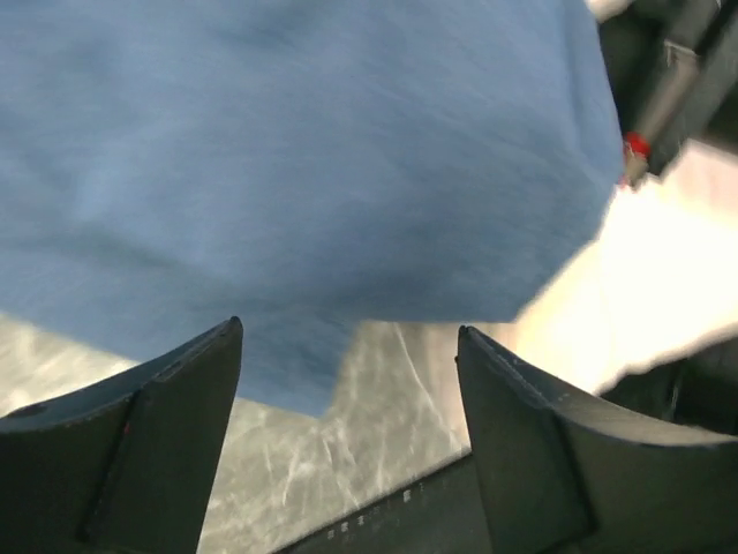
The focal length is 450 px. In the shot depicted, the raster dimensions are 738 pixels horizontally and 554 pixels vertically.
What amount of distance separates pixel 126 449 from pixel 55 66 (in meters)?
0.259

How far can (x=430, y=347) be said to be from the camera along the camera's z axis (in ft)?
1.131

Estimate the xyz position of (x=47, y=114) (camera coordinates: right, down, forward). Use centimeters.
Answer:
(-17.8, -9.2, 24.8)

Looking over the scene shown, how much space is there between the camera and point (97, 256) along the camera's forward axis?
10.37 inches

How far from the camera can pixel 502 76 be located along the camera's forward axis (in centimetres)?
23.5

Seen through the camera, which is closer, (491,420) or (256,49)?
(491,420)

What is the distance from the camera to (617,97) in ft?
0.598

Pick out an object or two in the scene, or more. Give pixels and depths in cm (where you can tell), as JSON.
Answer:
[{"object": "pillowcase", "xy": [300, 150], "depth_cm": 29.6}, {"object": "pillow", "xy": [657, 266]}]

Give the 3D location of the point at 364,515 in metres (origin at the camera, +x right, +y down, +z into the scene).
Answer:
(-0.002, 0.178, 0.339)

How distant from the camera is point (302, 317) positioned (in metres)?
0.309

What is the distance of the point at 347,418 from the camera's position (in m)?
0.328

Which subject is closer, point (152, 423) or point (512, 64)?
point (152, 423)

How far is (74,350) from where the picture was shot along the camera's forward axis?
0.264 m

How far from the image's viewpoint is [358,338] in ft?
1.063

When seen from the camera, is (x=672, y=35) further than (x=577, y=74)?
No

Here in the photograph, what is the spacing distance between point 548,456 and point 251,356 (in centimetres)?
24.9

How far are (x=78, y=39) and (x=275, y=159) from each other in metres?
0.124

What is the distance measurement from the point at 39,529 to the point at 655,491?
8.1 cm
